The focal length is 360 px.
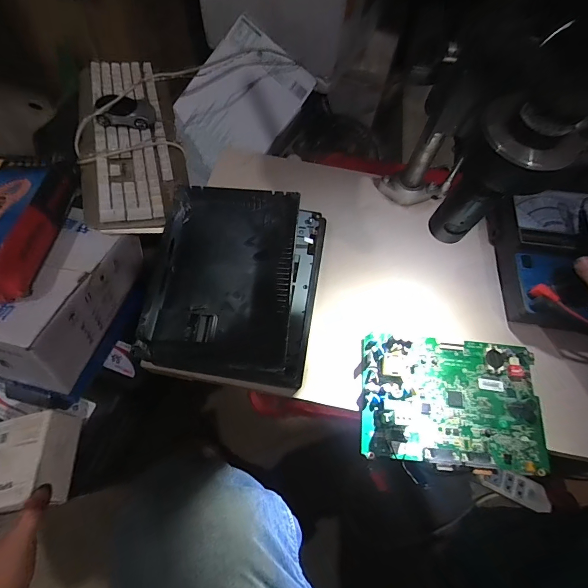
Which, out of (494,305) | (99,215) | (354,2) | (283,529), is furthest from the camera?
(354,2)

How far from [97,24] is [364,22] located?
0.577 m

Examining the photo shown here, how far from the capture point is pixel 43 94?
909mm

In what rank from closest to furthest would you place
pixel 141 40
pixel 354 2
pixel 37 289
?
pixel 37 289 → pixel 354 2 → pixel 141 40

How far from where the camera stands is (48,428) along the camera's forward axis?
1.480 feet

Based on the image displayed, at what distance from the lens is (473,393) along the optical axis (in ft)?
1.160

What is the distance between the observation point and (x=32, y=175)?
519 millimetres

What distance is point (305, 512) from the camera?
2.368 feet

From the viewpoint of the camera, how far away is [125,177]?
0.583 m

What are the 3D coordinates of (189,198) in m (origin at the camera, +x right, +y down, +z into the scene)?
(-0.115, -0.105, 0.391)

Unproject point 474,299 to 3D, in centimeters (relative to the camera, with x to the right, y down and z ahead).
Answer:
(20.9, 0.6, 41.2)

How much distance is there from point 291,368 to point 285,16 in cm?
70.7

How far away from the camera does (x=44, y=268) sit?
0.492 m

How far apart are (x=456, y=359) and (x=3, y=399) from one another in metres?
0.681

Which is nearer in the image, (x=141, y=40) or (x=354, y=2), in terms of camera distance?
(x=354, y=2)

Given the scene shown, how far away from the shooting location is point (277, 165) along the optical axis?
460 mm

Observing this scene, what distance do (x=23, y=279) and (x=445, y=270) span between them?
521mm

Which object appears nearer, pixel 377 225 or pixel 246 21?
pixel 377 225

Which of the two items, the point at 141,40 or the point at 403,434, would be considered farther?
the point at 141,40

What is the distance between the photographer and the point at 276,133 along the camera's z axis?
0.735 metres

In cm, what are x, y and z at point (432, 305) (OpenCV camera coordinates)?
(16.4, 1.4, 41.8)

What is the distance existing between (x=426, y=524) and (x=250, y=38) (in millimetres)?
1035

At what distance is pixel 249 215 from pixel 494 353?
296 mm
